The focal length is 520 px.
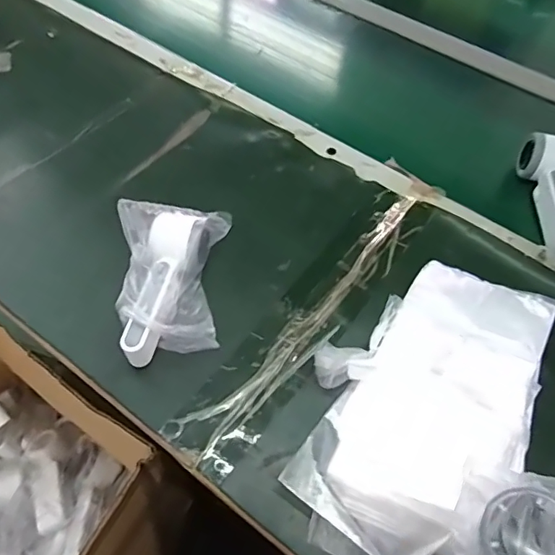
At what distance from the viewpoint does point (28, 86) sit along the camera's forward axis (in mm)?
746

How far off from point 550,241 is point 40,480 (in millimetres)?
758

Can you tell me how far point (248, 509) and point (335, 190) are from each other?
0.384 meters

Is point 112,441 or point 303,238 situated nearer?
point 303,238

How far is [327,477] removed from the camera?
0.426 m

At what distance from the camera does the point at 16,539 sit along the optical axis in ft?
2.406

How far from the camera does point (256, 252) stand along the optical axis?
0.591 m

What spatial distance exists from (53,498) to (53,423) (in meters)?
0.163

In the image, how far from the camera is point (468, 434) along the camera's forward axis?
430mm

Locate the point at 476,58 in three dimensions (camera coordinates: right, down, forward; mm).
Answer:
(327, -361, 859)

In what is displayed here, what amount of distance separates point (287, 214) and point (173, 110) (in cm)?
24.3

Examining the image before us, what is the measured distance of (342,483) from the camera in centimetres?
42.4

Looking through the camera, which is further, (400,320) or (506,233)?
(506,233)

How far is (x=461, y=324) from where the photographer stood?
495 mm

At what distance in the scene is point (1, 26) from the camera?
2.696ft

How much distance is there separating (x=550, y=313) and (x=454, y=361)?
4.52 inches

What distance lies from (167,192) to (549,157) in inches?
18.61

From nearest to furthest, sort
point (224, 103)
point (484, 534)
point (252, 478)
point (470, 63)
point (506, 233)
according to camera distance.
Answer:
1. point (484, 534)
2. point (252, 478)
3. point (506, 233)
4. point (224, 103)
5. point (470, 63)

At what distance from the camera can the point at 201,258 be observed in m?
0.550

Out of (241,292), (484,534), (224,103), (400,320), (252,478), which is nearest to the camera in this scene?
(484,534)

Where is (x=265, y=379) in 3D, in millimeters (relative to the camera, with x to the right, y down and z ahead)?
(-12, 99, 497)

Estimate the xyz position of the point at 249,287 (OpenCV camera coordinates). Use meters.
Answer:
(-0.031, 0.011, 0.565)
